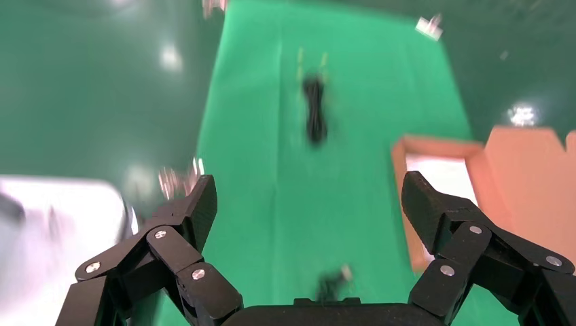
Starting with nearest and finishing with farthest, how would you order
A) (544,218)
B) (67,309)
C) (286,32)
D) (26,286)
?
(67,309) < (26,286) < (544,218) < (286,32)

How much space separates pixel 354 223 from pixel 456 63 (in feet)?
1.79

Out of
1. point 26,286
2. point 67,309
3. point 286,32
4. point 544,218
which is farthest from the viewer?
point 286,32

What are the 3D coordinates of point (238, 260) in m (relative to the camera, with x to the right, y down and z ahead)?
(-0.076, 0.139, 0.438)

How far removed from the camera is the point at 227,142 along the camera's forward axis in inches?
20.73

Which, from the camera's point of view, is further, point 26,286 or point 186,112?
point 186,112

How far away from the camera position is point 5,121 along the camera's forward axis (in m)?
0.47

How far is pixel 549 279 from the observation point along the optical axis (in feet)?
0.26

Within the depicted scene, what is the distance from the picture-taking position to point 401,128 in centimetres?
61.7

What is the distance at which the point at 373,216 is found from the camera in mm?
513

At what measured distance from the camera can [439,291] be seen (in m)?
0.07

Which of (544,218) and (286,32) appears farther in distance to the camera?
(286,32)

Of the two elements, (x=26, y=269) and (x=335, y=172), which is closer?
(x=26, y=269)

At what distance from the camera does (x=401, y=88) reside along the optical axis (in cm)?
67.3

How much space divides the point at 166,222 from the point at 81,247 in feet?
1.32

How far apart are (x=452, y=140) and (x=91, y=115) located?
697mm

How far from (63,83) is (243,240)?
427 mm

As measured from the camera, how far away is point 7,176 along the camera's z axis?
1.425 ft

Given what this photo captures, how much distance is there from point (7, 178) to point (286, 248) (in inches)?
16.74

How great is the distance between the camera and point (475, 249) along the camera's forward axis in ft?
0.29

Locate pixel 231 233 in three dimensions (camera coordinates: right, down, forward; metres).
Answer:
(-0.090, 0.104, 0.455)

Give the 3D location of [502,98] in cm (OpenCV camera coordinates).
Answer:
(52.7, -16.9, 72.9)

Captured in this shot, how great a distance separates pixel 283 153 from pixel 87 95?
0.36 m
